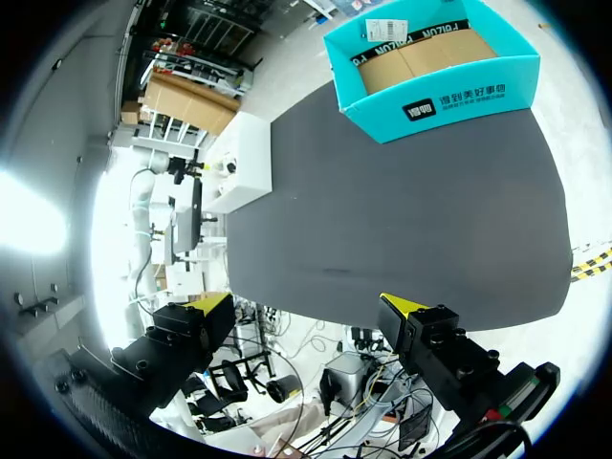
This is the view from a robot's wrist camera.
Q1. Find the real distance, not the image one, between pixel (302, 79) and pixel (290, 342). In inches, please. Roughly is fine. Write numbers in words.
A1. one hundred ten inches

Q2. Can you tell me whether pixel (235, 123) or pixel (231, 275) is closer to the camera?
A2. pixel (235, 123)

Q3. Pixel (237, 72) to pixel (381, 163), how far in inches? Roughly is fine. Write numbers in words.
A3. one hundred fifty inches

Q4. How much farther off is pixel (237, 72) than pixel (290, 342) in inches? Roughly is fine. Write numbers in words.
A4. forty-one inches

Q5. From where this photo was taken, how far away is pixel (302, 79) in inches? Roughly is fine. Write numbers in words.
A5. seventy-three inches

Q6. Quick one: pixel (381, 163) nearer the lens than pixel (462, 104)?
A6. no

